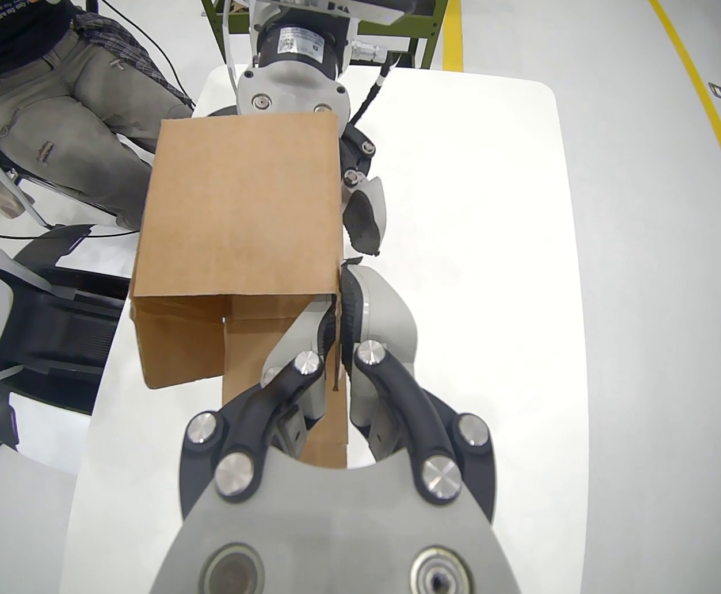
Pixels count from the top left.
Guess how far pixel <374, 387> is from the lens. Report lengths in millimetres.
Close to 78 millimetres.
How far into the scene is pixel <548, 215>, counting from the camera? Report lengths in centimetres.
Approximately 37.2 centimetres.
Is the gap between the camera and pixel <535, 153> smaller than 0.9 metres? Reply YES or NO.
YES
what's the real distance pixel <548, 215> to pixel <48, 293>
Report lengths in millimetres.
~1019 millimetres
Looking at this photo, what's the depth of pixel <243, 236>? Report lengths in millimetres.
The camera is 102 millimetres from pixel <243, 236>.
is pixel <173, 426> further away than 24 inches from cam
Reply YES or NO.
NO
